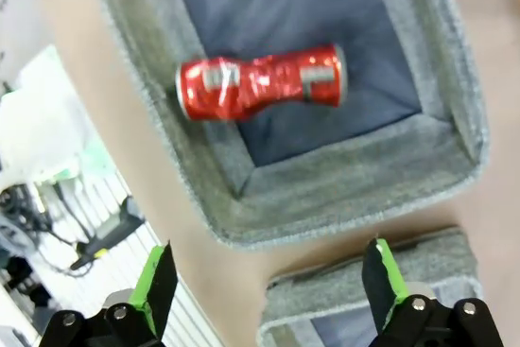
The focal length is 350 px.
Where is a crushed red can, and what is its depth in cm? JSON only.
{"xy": [219, 87], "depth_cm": 25.6}
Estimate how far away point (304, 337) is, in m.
0.388
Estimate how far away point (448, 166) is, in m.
0.230
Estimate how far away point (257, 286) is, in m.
0.388
